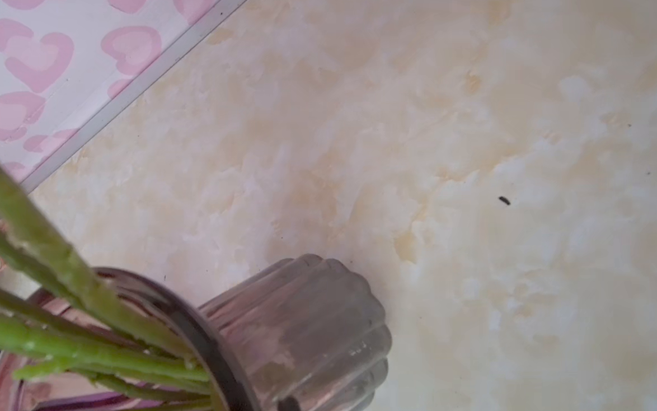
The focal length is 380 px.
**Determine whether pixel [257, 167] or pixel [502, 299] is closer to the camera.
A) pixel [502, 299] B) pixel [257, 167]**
A

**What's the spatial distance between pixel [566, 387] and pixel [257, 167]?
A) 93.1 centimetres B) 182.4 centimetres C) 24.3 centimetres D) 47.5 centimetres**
C

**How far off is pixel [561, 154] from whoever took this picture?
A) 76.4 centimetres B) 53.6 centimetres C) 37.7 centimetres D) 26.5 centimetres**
D

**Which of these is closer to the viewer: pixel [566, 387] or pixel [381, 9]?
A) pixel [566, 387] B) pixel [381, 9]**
A

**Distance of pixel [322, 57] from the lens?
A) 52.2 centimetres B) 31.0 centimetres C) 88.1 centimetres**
B

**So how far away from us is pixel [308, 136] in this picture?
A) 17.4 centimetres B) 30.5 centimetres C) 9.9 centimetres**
B

